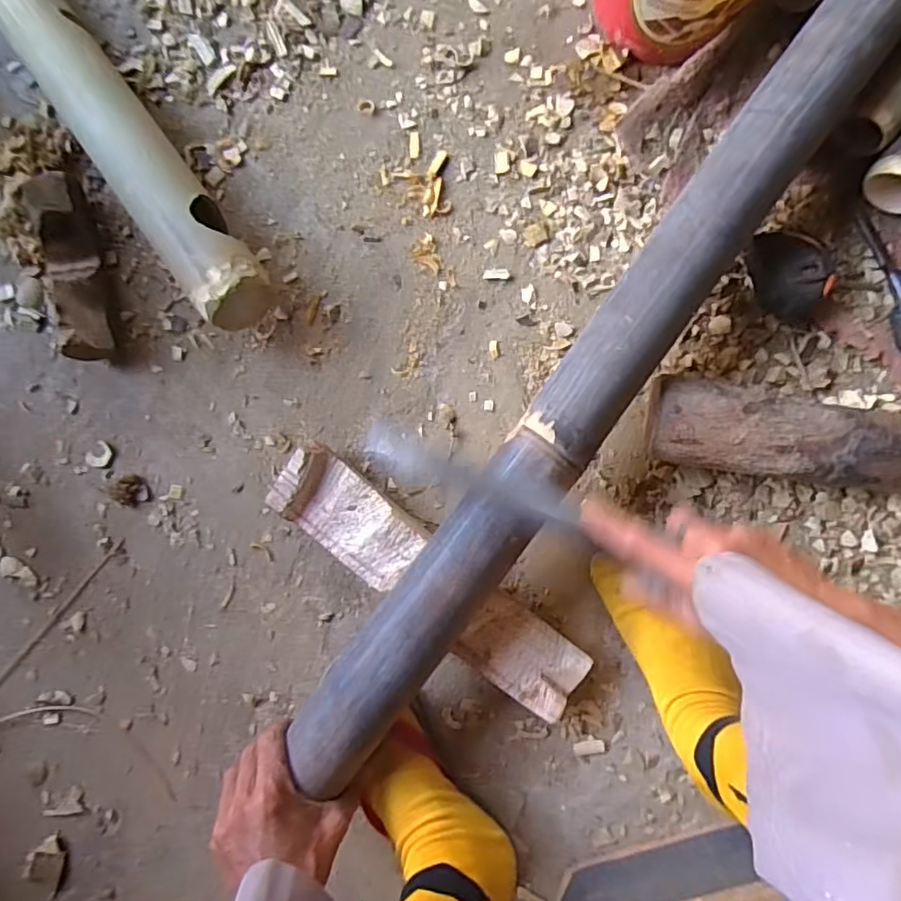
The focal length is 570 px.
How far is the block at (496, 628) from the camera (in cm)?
50.3
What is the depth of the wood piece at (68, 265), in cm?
52.9
